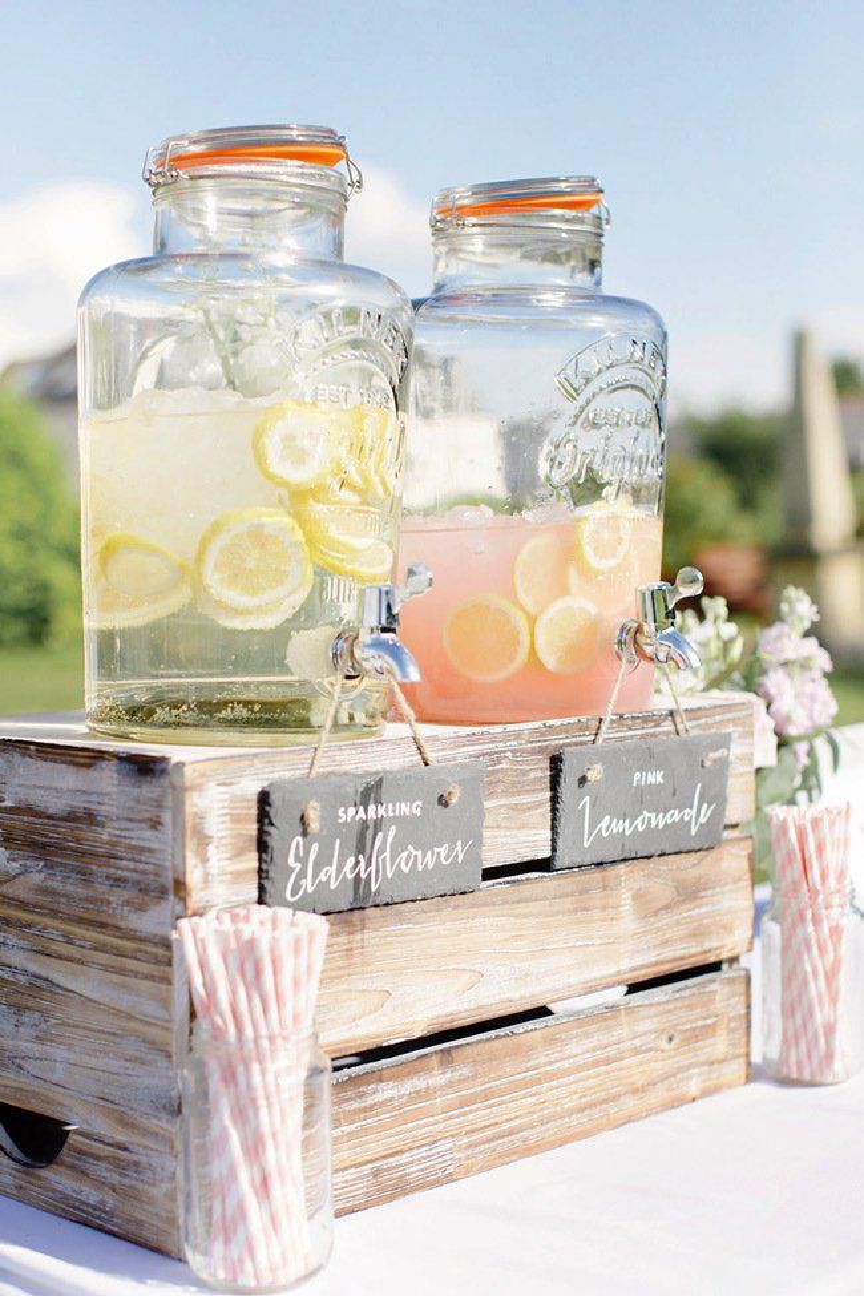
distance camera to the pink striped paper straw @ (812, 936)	1.6m
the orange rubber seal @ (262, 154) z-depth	1.4m
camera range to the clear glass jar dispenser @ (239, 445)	1.4m
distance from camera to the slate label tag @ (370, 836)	1.4m
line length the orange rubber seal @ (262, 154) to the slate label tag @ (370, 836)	0.4m
